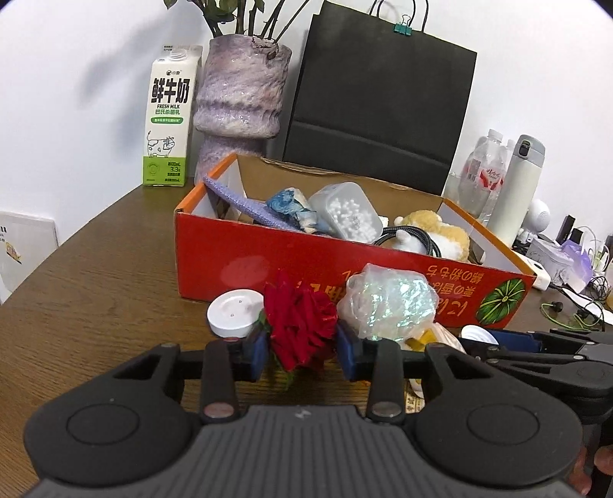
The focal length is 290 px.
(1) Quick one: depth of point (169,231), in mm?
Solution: 296 millimeters.
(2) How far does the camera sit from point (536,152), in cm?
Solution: 34.6 centimeters.
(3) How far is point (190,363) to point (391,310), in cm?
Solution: 11.1 centimeters.
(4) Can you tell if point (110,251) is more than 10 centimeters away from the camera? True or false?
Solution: True.
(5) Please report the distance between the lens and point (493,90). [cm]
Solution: 42.8 centimeters.
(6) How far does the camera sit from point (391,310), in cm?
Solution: 15.5 centimeters.
